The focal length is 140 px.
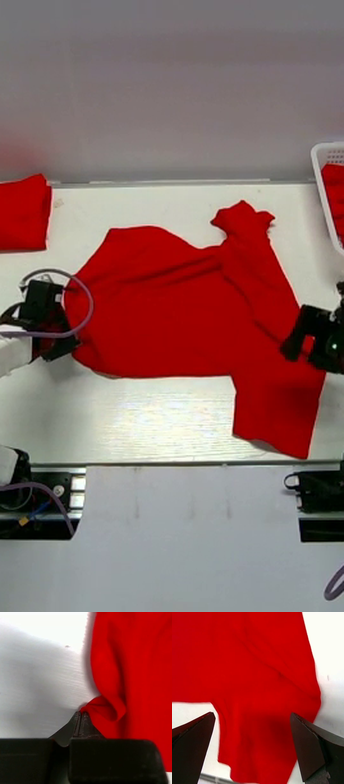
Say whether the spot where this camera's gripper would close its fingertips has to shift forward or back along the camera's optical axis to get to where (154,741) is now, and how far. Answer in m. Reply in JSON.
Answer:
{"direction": "forward", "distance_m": 0.041}

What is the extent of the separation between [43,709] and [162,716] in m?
0.145

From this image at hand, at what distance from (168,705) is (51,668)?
14.5 centimetres

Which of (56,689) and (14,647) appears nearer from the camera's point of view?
(14,647)

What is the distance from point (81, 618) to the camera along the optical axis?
119 mm

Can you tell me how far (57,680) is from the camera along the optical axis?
133mm

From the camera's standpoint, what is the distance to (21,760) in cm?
3.2

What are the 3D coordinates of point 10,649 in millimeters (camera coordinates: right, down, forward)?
(-62, -40, 115)

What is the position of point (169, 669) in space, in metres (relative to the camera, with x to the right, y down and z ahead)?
(0.091, -0.031, 0.152)

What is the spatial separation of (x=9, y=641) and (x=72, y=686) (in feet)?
0.211

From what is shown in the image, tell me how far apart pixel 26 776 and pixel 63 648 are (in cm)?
11.3

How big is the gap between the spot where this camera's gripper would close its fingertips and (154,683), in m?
0.088

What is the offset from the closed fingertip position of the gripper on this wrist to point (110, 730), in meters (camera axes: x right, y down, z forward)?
(0.033, 0.021, 0.020)

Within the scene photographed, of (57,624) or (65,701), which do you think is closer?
(57,624)

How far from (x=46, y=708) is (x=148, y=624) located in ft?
0.408

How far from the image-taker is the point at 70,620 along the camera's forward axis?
11.7 centimetres

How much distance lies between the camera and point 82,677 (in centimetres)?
13.8

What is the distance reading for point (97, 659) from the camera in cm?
13.2

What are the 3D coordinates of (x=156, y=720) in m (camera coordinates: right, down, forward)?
(0.090, 0.029, 0.177)

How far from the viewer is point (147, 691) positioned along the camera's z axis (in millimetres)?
157

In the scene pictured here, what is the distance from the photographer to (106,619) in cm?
11.9

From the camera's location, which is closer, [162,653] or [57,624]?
[57,624]

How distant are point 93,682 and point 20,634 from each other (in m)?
0.076

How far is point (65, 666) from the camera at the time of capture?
0.427ft

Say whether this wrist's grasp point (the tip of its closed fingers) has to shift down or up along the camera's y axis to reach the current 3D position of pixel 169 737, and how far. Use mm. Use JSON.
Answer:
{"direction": "down", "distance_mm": 37}
